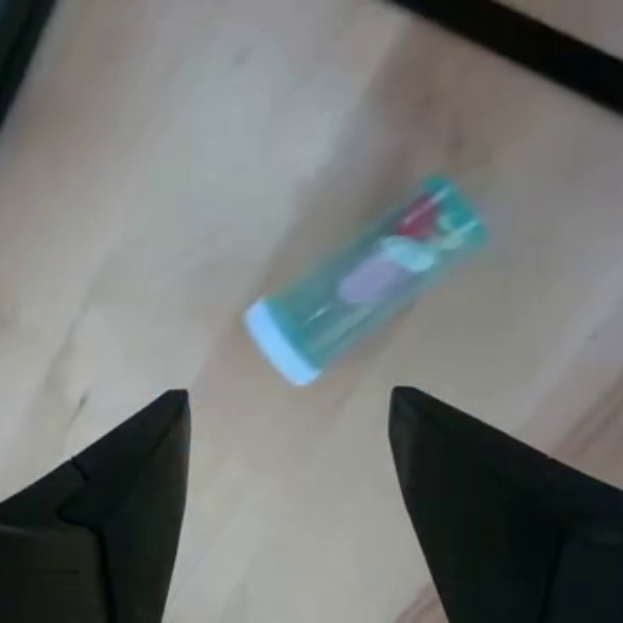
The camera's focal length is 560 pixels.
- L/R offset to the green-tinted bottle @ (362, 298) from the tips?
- Right 1.0 inches
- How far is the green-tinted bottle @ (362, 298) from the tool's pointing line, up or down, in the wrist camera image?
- Up 0.2 inches
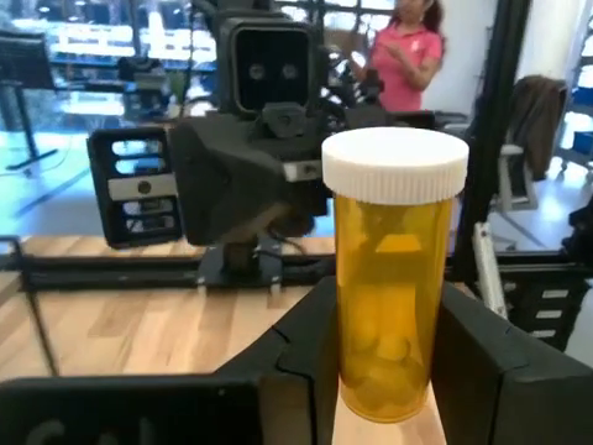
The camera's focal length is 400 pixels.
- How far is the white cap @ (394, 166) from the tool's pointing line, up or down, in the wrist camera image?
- Up 1.7 inches
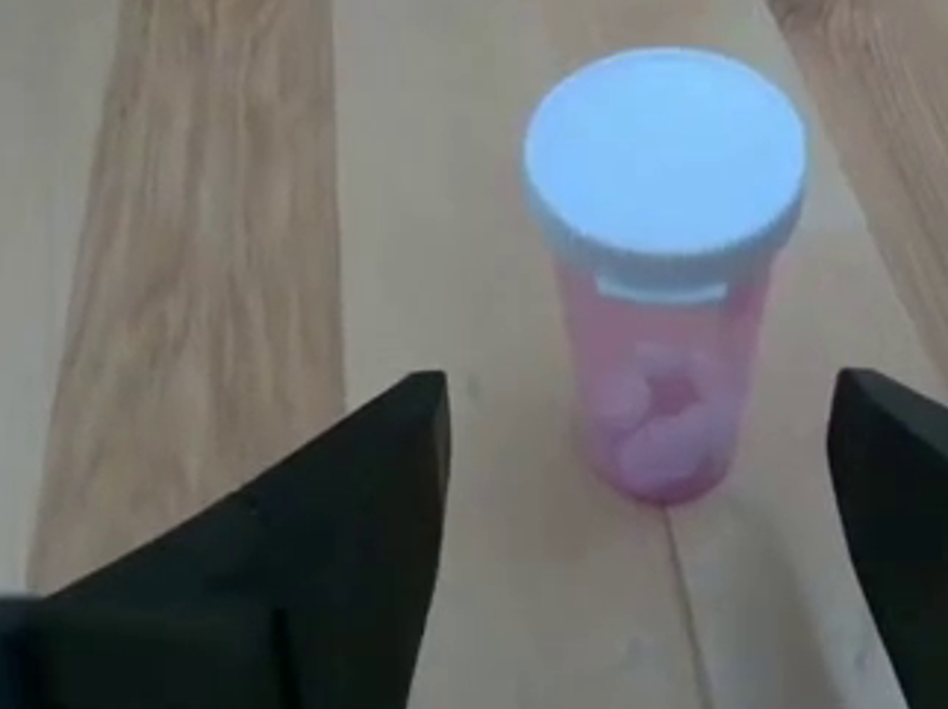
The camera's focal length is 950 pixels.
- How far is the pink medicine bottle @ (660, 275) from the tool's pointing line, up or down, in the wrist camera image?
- Up 0.9 inches
